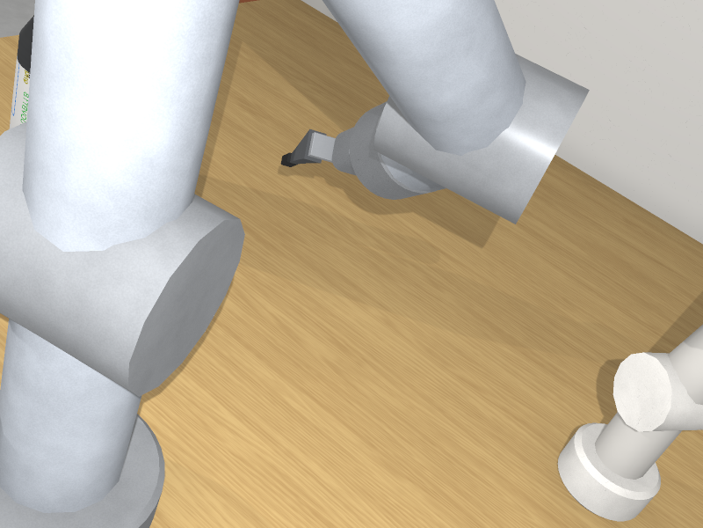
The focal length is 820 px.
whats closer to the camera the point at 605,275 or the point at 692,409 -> The point at 692,409
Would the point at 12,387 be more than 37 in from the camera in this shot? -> Nope
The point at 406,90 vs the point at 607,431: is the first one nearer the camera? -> Yep
